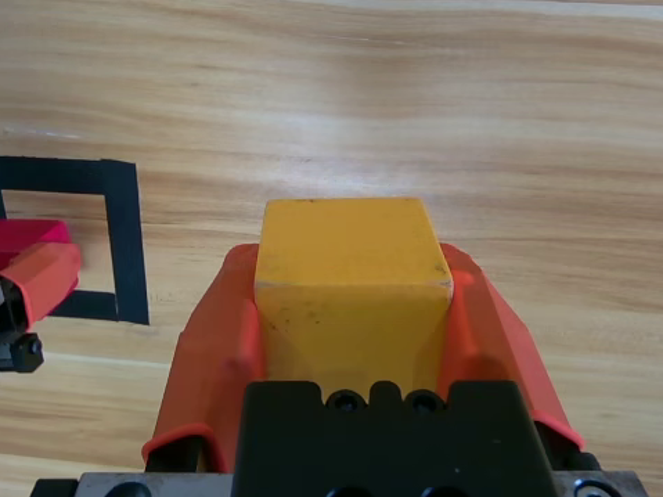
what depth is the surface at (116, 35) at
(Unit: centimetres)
26.5

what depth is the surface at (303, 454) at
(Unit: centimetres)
7.2

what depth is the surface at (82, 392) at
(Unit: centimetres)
35.8

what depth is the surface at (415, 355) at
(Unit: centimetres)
12.5

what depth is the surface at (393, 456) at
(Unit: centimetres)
7.2

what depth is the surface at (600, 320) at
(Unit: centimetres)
30.7

